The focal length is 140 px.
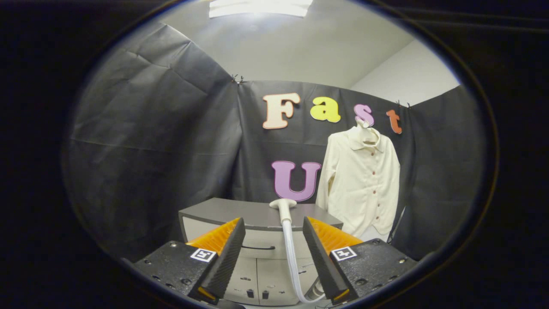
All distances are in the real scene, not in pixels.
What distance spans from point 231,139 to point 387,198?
0.943 m

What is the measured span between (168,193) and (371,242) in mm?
654

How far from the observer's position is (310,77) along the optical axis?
2179mm

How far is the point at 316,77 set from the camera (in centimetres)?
216.9

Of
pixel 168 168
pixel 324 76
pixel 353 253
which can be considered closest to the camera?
pixel 353 253

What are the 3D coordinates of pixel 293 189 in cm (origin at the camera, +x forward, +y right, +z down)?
(88.2, 10.1, 21.7)

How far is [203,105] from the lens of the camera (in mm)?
629

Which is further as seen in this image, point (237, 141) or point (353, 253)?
point (237, 141)

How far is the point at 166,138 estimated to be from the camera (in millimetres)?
433

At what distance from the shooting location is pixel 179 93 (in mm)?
444

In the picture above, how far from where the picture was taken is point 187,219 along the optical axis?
0.328 meters

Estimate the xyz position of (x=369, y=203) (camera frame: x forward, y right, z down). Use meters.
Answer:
(0.495, 0.403, 0.220)

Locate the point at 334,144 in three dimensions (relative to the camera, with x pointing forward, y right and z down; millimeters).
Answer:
(582, 253, -79)

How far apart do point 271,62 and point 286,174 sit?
2.116m

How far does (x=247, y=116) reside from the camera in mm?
937

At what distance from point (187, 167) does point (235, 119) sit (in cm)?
49.6

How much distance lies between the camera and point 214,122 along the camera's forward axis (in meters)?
0.725

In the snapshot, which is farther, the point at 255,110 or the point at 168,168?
the point at 255,110

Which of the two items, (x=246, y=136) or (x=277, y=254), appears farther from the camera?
(x=246, y=136)

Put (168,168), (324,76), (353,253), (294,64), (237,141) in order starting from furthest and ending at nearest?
(324,76), (294,64), (237,141), (168,168), (353,253)

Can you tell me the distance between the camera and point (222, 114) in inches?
31.03

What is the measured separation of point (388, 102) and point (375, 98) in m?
0.194

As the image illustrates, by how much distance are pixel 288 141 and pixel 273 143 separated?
0.096 m
